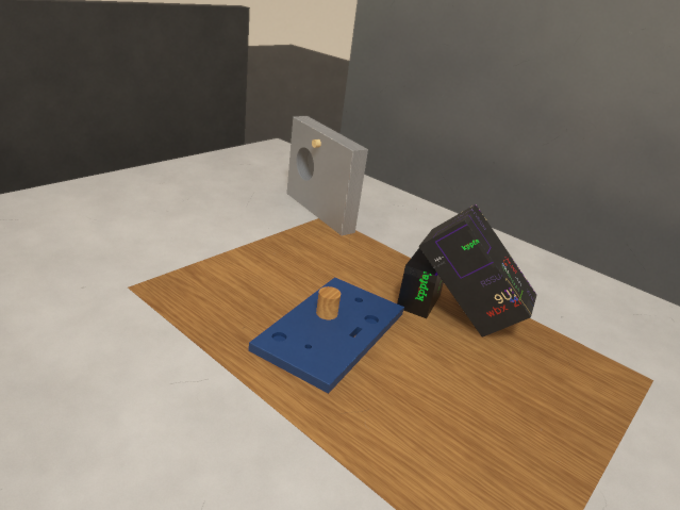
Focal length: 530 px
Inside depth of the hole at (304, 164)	17 millimetres
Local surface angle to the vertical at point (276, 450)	90 deg
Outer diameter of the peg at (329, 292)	19 millimetres
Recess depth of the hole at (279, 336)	4 millimetres
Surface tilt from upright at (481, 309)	0 deg
